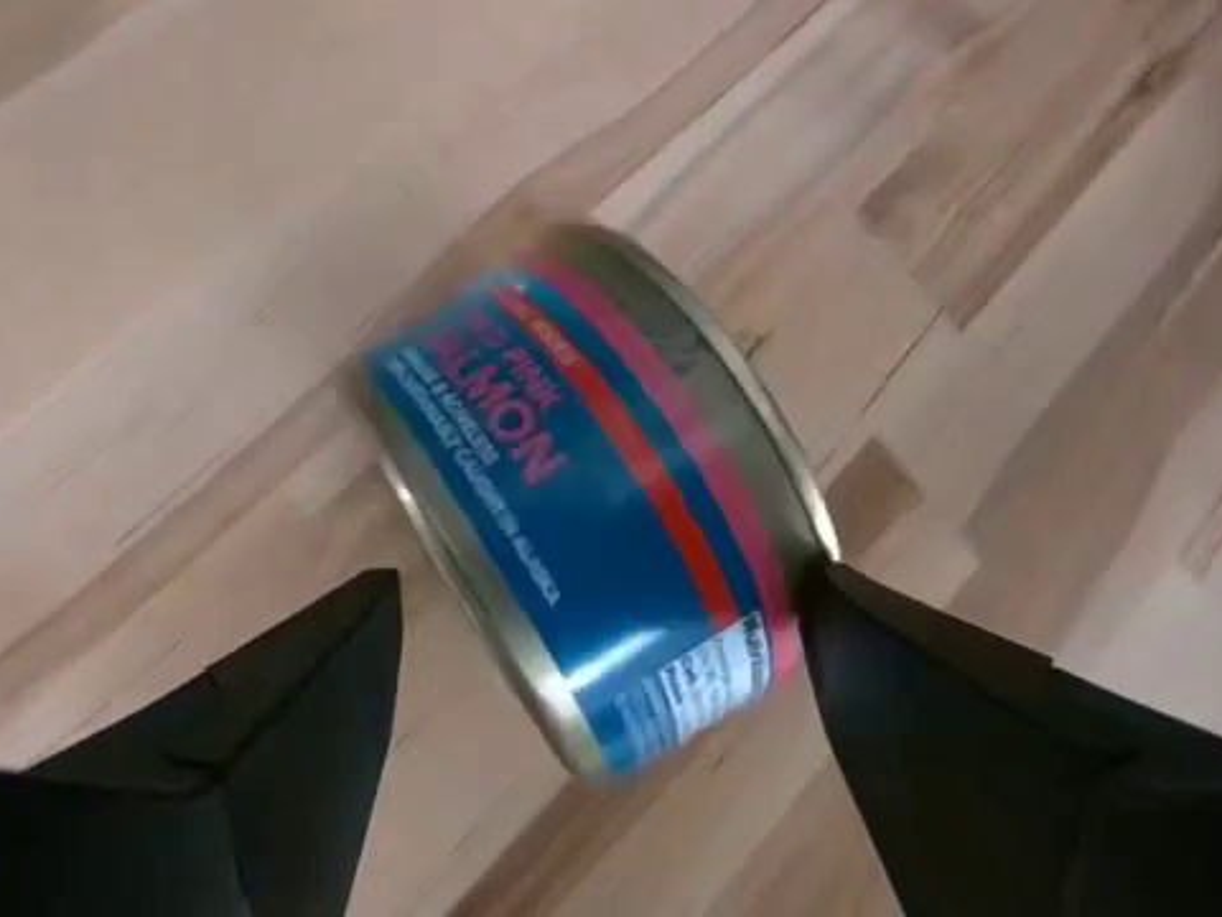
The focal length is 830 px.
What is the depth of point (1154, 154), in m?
0.248
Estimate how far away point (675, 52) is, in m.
0.209
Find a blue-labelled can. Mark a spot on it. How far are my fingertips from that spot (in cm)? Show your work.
Where the fingertips would meet: at (614, 598), depth ≈ 10.9 cm
Blue-labelled can: at (596, 467), depth ≈ 10.0 cm
Ahead = object depth − fingertip depth = 10.0 − 10.9 = -0.9 cm
Right of the fingertips ≈ -0.3 cm
Down from the fingertips ≈ -1.7 cm
Straight-line distance = √(ahead² + right² + down²) = √((-0.9)² + (-0.3)² + (-1.7)²) = 1.9 cm
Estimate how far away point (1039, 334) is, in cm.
22.8
